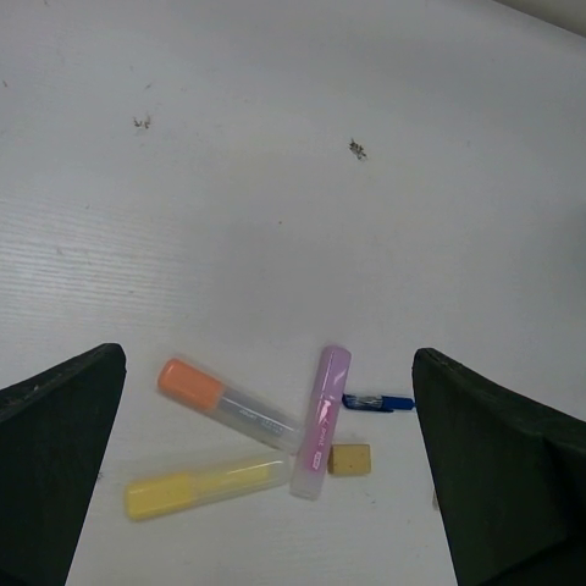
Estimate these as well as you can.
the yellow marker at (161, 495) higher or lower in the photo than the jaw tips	Lower
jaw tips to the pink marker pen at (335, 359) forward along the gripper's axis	12.8 cm
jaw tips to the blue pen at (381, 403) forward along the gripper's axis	10.4 cm
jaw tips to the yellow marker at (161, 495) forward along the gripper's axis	2.0 cm
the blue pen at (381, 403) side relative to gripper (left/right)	Right
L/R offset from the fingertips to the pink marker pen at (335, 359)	4.7 cm to the right
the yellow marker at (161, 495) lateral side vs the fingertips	Left
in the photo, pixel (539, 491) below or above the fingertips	Below
